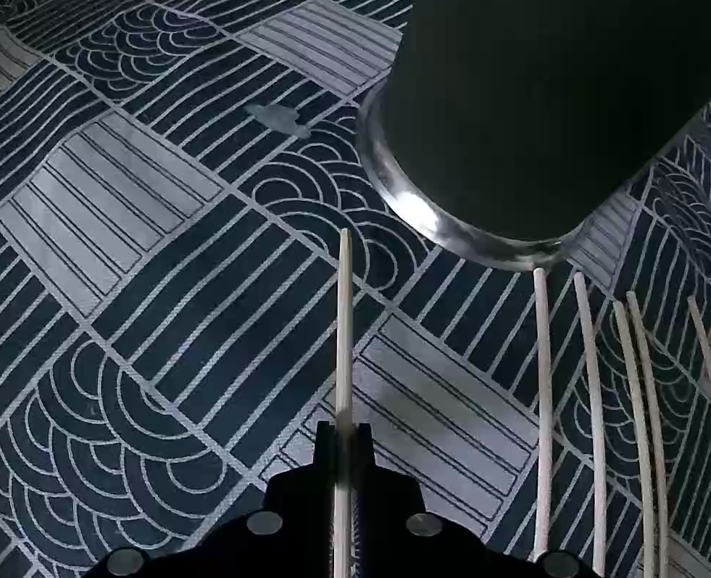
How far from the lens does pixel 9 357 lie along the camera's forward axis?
12.0cm

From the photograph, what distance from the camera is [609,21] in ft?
0.264

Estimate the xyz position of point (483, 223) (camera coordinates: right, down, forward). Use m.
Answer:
(0.048, -0.025, 0.163)

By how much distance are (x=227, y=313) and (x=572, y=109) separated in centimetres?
12.5

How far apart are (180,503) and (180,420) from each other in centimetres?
2.6

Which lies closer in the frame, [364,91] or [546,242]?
[546,242]

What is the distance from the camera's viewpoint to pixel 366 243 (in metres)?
0.165

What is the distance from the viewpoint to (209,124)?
17.5 cm

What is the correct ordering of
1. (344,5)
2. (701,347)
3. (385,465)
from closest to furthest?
1. (385,465)
2. (701,347)
3. (344,5)

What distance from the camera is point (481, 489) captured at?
0.447ft

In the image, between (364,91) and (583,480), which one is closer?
(583,480)

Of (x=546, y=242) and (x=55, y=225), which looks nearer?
(x=55, y=225)

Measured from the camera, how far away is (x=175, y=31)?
0.198 meters

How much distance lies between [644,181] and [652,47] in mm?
177

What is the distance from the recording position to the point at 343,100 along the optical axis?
0.195 metres

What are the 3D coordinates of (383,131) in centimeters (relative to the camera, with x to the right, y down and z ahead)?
(1.2, -6.5, 17.6)

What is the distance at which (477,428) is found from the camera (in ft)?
0.475

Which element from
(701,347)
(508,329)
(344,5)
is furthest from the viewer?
(344,5)

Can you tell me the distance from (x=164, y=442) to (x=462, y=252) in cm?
12.7

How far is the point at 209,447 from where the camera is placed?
12.5 centimetres

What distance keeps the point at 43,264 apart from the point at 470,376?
16.3cm

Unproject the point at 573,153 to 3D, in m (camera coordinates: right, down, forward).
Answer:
(0.067, -0.043, 0.122)

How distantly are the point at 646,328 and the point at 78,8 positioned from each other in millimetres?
369
